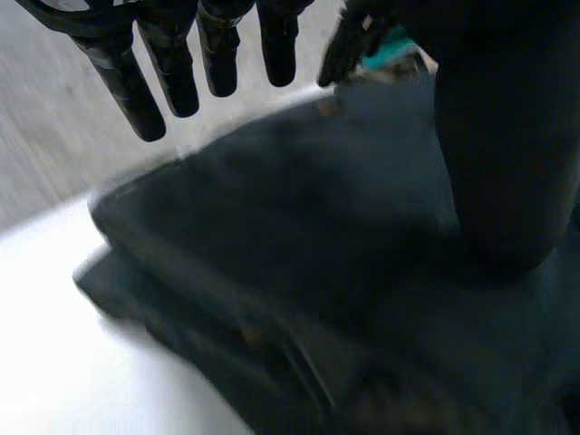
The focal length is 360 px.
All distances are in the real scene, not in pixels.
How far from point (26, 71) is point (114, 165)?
17.2cm

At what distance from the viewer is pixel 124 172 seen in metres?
0.61

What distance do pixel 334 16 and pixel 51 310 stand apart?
0.87m

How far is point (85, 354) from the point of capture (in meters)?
0.22

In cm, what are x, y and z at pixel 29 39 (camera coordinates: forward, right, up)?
(49.8, -36.9, 25.6)

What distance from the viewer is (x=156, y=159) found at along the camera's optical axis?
642 millimetres

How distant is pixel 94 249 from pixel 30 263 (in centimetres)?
8.3

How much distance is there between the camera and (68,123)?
0.55 m

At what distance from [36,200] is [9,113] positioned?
0.417 feet

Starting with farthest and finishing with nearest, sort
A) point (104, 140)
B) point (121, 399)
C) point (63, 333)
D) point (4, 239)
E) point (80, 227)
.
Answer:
point (104, 140) > point (4, 239) > point (80, 227) > point (63, 333) > point (121, 399)

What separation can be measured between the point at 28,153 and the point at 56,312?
14.83 inches

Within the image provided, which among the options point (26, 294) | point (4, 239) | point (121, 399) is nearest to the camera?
point (121, 399)

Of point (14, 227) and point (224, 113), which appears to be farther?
point (224, 113)

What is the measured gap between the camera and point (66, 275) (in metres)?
0.31

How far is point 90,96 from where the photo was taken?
55.8 cm

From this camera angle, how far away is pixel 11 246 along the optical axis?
445 millimetres

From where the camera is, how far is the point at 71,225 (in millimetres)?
440

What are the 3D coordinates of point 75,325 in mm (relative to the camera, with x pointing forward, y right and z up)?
(243, -148, -72)

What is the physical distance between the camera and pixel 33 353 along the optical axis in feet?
0.74

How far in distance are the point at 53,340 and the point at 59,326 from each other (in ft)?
0.04

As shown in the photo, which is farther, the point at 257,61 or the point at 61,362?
the point at 257,61

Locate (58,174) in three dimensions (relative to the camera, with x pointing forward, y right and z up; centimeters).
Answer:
(54.9, -36.2, 7.2)
